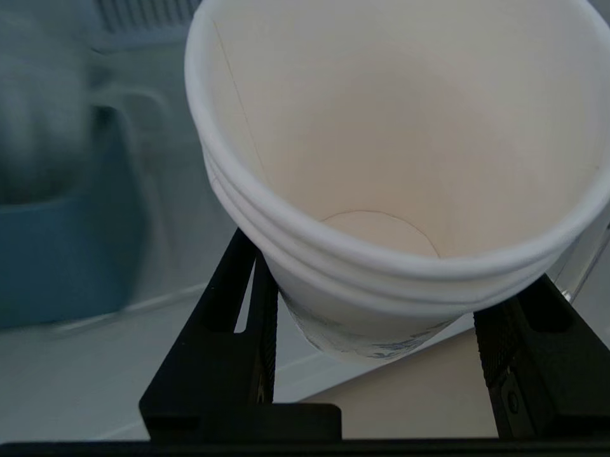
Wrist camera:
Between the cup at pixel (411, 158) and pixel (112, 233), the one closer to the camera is the cup at pixel (411, 158).
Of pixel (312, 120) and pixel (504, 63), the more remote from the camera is pixel (312, 120).
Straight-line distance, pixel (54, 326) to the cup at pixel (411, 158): 19cm.
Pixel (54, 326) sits 22cm from the camera.
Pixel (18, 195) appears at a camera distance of 20cm.
